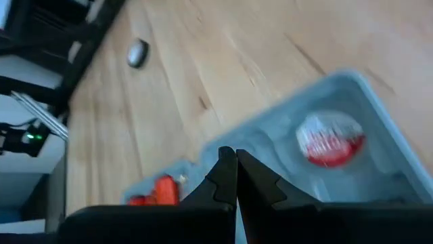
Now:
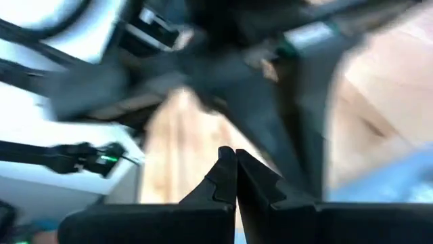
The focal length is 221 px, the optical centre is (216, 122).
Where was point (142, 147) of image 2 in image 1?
[66, 123]
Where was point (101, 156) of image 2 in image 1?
[25, 135]
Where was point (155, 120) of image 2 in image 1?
[76, 96]
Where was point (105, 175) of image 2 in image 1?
[35, 154]
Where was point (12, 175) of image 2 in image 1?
out of view
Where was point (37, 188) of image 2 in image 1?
out of view
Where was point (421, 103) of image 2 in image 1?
[223, 87]
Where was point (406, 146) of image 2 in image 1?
[214, 115]
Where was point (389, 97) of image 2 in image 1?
[211, 82]
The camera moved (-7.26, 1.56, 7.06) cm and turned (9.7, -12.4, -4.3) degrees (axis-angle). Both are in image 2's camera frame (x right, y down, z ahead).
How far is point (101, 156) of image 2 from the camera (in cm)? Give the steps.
Same point in image 1: (25, 135)
Lens distortion: small
With the camera's turn undone = (25, 135) rotated by (-9.7, 12.4, 4.3) degrees = (92, 158)
Disparity in x = 92 - 101 = -9 px, too small to triangulate
Depth by eye ≈ 67.1 cm
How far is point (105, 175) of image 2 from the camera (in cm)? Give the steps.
Same point in image 1: (35, 154)
Lens distortion: small
With the camera's turn undone = (35, 154) rotated by (-9.7, 12.4, 4.3) degrees = (97, 176)
Disparity in x = 97 - 105 = -8 px, too small to triangulate
Depth by eye ≈ 69.1 cm
